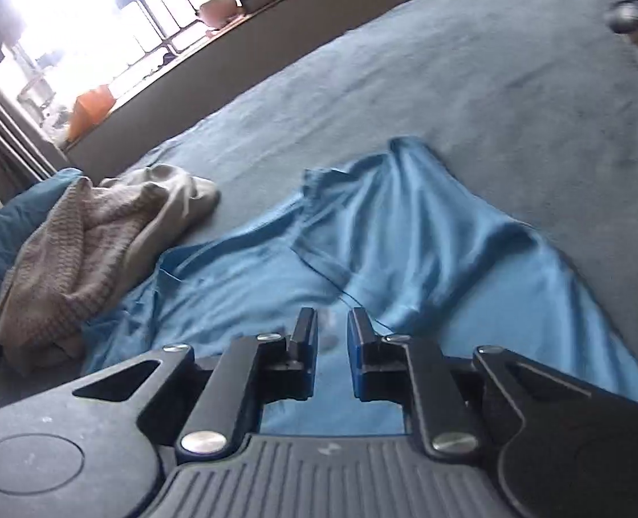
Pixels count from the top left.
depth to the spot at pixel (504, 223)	28.0cm.
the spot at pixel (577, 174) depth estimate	28.4cm.
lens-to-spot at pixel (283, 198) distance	49.6cm.
